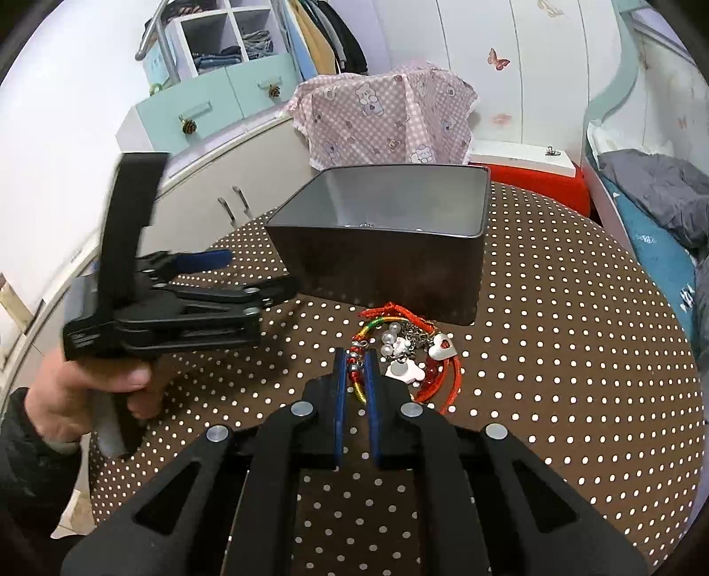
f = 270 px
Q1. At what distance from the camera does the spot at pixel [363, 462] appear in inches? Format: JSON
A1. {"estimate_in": 4.7}

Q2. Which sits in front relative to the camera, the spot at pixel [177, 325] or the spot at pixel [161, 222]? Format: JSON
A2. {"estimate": "spot at pixel [177, 325]"}

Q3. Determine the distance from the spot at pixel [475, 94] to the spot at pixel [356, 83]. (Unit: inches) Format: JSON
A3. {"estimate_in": 28.6}

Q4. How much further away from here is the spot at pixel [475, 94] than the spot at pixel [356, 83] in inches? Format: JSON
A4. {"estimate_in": 10.7}

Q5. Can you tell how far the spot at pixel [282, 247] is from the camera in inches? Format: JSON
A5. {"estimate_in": 7.4}

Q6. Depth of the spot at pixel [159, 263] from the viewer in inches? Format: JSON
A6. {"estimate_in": 7.1}

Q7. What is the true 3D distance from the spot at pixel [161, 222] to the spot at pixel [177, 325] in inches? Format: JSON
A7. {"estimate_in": 27.3}

